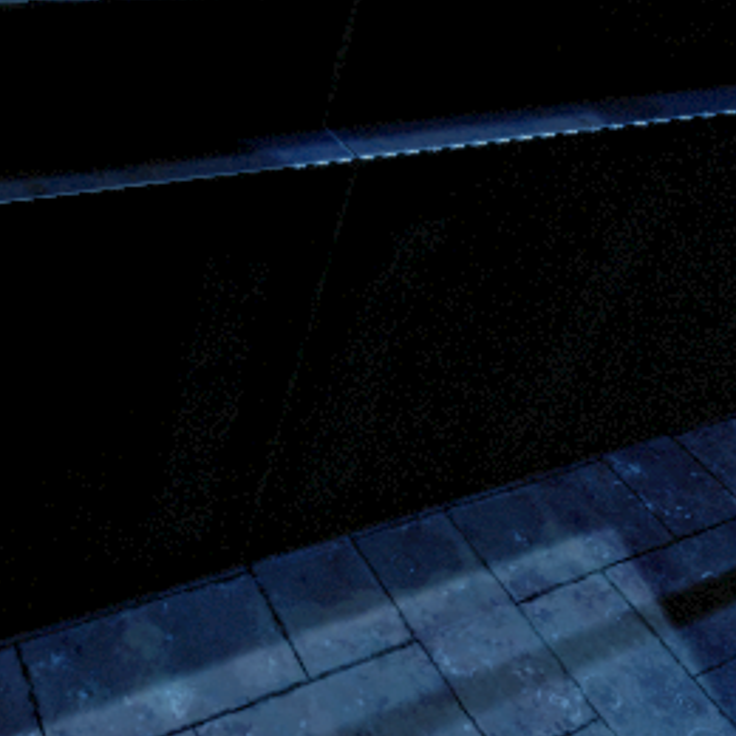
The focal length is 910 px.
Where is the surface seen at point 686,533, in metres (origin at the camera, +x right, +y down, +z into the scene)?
(1.16, 0.60, 3.97)

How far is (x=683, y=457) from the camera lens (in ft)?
14.1

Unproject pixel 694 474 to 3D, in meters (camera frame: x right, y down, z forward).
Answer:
(1.28, 0.40, 4.25)

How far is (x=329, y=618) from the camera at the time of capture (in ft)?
10.5

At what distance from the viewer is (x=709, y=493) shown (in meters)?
4.18

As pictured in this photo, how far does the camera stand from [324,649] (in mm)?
3102

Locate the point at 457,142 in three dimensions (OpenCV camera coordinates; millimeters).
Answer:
(204, -578, 2341)

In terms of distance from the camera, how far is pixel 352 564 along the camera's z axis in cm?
338

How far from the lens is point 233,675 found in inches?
116

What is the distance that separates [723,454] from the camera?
14.4 feet

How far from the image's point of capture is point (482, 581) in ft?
11.5

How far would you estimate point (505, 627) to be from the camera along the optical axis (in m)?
3.39
